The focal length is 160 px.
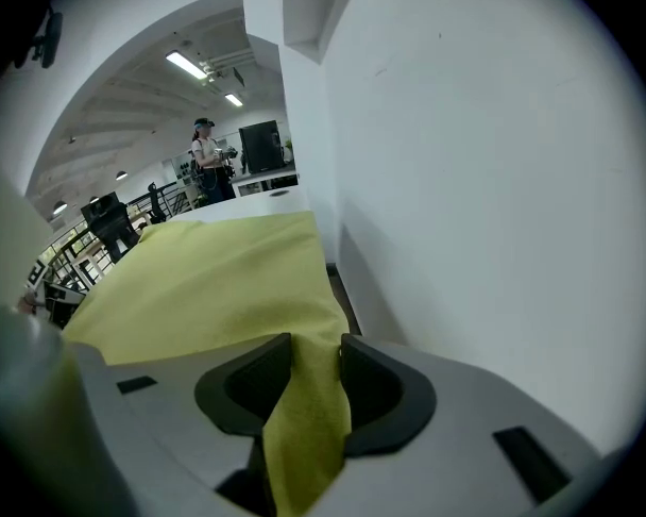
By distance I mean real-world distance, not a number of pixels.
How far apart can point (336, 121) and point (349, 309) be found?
1.057 m

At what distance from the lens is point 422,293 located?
315 millimetres

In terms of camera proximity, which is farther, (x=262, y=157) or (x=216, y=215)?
(x=262, y=157)

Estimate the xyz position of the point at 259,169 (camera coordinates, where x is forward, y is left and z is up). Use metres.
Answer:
(1.546, 0.681, 0.970)

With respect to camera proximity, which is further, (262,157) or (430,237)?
(262,157)

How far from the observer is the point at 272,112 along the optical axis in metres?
4.139

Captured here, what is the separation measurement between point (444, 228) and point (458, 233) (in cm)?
2.8

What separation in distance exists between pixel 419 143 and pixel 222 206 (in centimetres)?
56.8

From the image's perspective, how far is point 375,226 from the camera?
48.8cm

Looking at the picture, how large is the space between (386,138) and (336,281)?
41.16 inches

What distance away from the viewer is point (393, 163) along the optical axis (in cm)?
31.1

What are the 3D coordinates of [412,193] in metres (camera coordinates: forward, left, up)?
(0.280, -0.176, 0.127)

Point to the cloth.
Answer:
(222, 277)

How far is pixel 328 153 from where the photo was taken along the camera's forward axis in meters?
0.784

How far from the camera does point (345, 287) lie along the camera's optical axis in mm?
1123

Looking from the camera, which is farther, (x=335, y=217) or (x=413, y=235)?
(x=335, y=217)

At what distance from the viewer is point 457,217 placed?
193mm

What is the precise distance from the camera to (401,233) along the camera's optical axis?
35.8 cm
